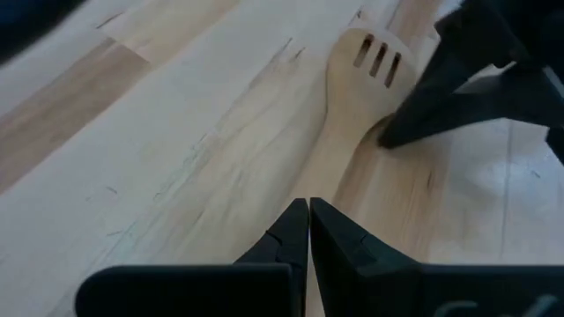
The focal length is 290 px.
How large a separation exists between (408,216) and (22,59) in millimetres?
209

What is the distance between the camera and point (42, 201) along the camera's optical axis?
0.363 feet

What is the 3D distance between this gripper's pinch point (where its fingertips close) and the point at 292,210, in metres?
0.020

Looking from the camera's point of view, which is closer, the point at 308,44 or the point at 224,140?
the point at 224,140

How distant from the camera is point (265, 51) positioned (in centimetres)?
18.0

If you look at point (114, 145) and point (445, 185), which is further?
point (445, 185)

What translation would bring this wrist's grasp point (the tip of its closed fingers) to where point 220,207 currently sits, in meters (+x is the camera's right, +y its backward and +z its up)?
(-0.039, -0.020, -0.002)

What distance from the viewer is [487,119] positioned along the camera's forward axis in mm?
149

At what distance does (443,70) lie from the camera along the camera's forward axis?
14.7 centimetres

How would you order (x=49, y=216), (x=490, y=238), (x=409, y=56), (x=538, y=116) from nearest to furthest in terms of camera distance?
(x=49, y=216) → (x=538, y=116) → (x=490, y=238) → (x=409, y=56)

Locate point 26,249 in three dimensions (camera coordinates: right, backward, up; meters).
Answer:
(-0.094, -0.103, -0.032)

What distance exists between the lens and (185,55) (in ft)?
0.528

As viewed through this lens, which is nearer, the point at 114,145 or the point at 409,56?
the point at 114,145

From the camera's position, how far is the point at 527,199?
0.629 ft

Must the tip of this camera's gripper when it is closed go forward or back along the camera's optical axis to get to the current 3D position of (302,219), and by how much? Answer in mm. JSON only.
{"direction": "back", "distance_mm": 26}

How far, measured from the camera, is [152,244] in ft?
0.378

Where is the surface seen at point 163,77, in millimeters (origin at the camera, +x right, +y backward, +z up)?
(-64, -150, 44)

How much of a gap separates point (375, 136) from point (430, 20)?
159mm

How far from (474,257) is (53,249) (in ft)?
0.658

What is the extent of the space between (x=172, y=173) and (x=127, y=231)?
3.0 centimetres

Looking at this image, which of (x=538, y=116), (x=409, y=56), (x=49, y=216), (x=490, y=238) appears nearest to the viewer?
(x=49, y=216)

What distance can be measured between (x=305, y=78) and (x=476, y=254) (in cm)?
14.3

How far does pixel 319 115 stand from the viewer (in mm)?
170

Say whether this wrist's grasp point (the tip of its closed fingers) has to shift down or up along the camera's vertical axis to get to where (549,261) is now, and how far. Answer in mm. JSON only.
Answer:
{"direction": "down", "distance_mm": 42}

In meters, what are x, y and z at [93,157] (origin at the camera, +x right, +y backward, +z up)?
(-0.083, -0.123, 0.002)

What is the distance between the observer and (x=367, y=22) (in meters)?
0.227

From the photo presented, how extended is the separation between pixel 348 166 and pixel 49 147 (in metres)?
0.142
